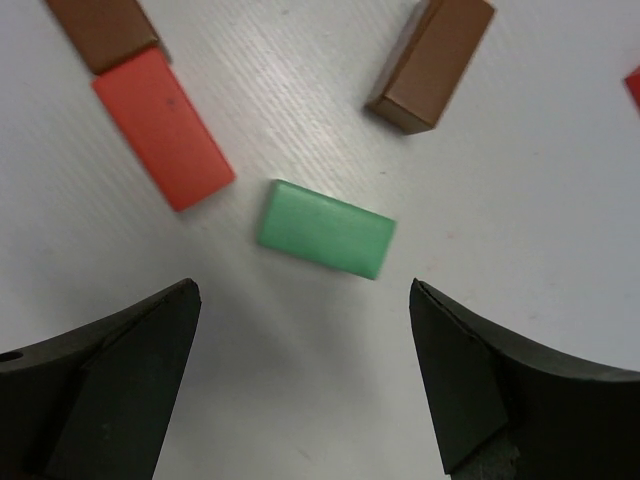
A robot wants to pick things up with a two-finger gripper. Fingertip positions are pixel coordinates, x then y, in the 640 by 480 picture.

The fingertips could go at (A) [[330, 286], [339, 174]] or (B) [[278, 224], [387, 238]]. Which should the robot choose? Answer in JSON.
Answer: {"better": "A", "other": "finger_hits_object"}

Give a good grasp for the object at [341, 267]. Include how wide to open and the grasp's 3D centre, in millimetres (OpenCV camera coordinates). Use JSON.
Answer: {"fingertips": [[302, 275], [337, 176]], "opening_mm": 52, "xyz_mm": [0, -10, 196]}

